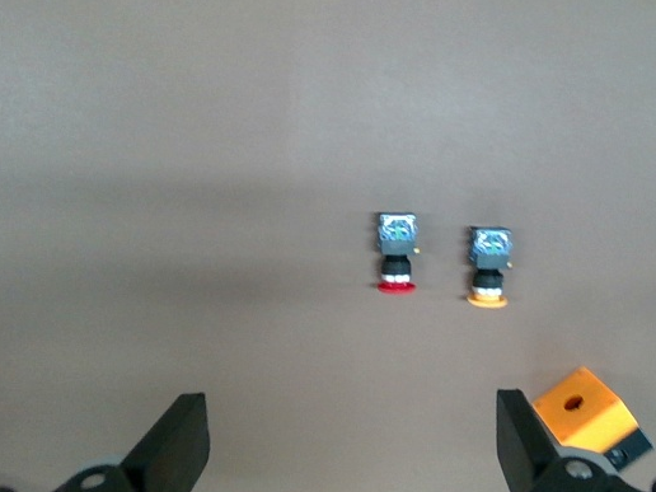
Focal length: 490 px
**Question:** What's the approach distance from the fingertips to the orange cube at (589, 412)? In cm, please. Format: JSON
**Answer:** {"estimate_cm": 28.9}

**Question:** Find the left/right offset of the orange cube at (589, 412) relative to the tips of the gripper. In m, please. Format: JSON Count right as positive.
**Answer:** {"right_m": 0.211}

